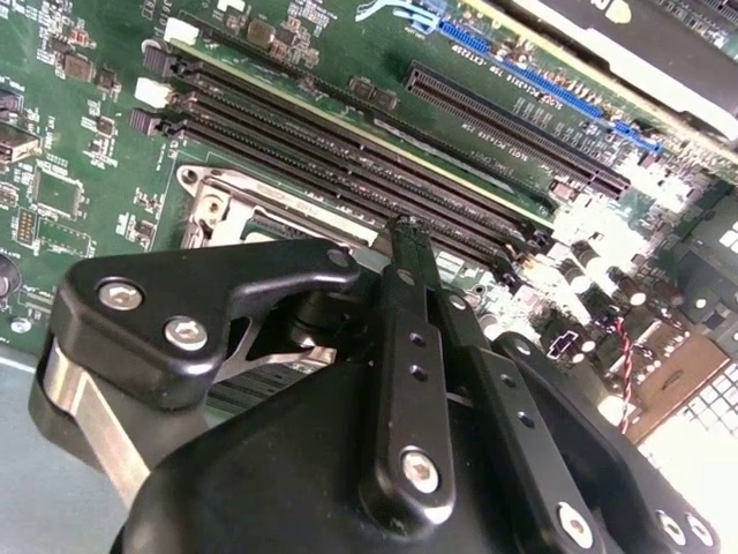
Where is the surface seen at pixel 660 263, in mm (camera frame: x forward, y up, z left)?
(191, 5, -124)

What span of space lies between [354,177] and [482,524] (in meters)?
0.126

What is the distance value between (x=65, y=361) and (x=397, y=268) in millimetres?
79

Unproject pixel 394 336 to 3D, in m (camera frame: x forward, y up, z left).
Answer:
(0.089, -0.012, -0.005)

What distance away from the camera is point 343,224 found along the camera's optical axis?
0.180m

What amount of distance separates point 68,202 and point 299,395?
0.510 ft

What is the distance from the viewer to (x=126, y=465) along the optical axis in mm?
65

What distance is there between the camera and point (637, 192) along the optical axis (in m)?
0.176

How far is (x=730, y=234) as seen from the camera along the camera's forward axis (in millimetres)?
169

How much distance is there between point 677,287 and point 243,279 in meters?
0.187

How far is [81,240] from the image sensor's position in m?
0.186

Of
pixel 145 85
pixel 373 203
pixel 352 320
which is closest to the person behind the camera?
pixel 352 320

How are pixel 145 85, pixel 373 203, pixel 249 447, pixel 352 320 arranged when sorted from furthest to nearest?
pixel 373 203
pixel 145 85
pixel 352 320
pixel 249 447

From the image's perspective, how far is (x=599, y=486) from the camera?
0.091 meters

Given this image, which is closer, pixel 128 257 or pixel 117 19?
pixel 128 257

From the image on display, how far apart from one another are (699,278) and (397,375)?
173mm

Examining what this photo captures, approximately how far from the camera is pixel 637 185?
175mm

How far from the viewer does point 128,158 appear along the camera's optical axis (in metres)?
0.169

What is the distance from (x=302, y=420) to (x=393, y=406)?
0.047ft

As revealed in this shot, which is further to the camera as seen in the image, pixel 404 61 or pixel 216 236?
pixel 216 236

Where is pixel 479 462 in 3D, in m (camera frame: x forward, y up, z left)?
(0.078, -0.032, -0.019)

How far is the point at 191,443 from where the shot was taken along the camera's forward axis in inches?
2.43

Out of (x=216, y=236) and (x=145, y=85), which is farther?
(x=216, y=236)
